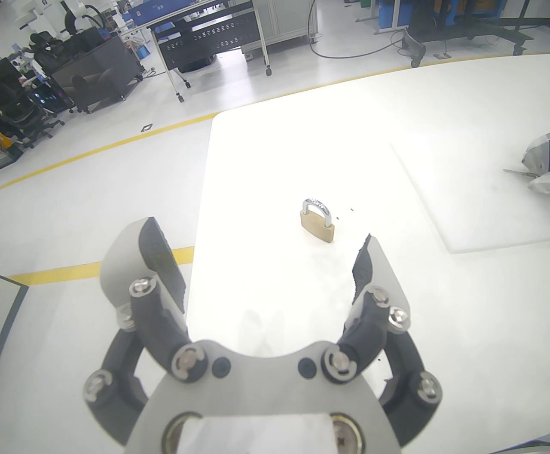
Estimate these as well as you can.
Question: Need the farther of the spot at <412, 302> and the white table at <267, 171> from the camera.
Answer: The white table at <267, 171>.

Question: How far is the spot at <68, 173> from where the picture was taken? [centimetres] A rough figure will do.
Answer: About 222 cm.

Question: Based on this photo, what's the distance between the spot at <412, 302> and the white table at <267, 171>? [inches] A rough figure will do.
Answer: About 11 in.

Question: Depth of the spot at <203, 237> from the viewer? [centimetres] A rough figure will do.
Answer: About 31 cm.

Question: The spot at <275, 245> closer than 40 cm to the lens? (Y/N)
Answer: Y.

